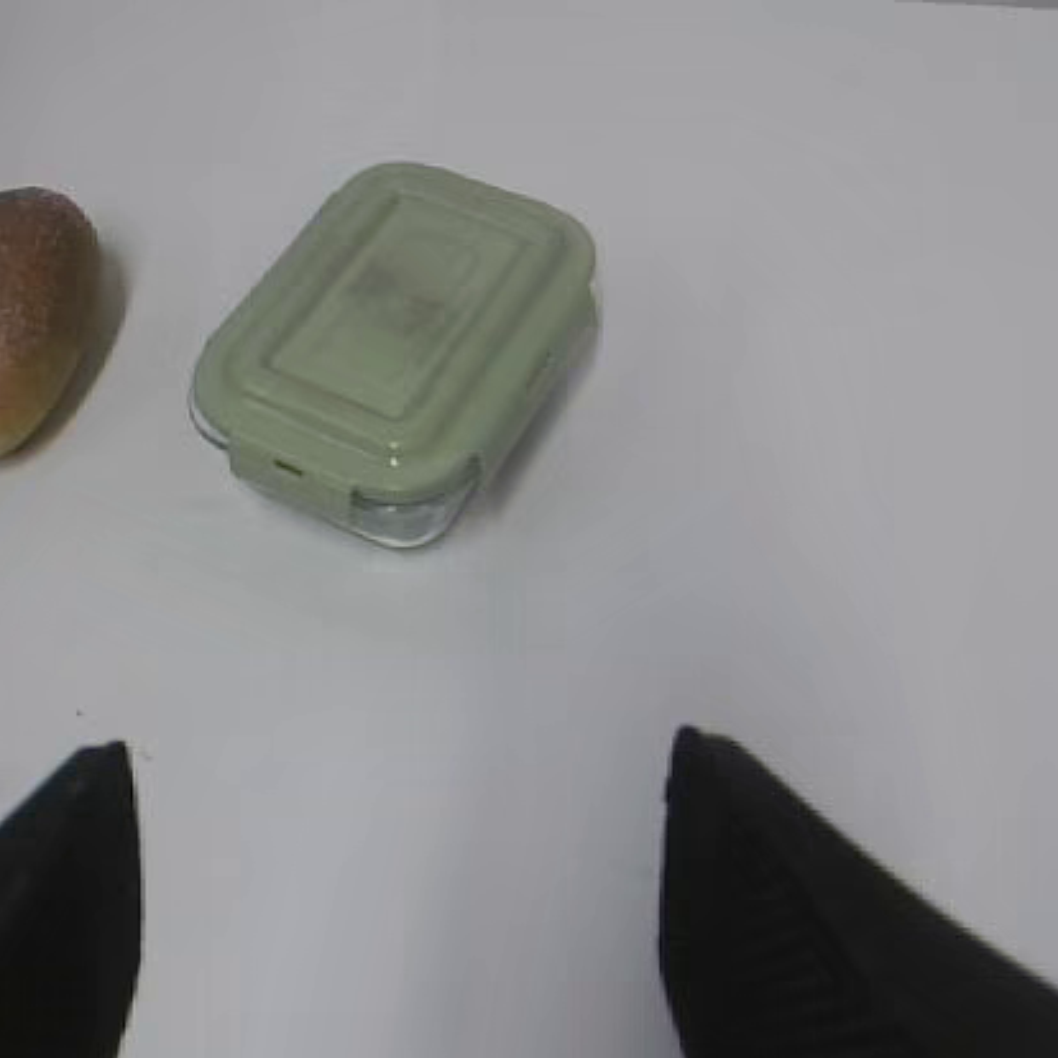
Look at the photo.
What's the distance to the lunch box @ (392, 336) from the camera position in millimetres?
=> Roughly 411 mm from the viewpoint.
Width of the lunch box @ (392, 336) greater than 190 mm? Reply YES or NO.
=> NO
